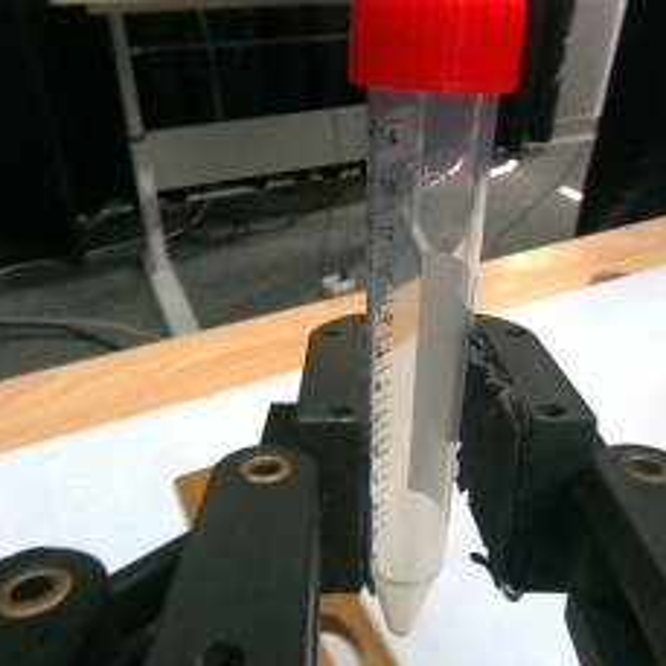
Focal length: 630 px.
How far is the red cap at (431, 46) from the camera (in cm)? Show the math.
Real size ≈ 1.8 cm
Edges: (350, 46), (519, 46)
Apparent size = 519 − 350 = 169 px
Distance from the camera = focal length × real size ÷ apparent size = 630 × 1.8 ÷ 169 = 6.7 cm
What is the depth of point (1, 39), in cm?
127.6
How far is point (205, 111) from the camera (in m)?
1.818
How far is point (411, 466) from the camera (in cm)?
9.2
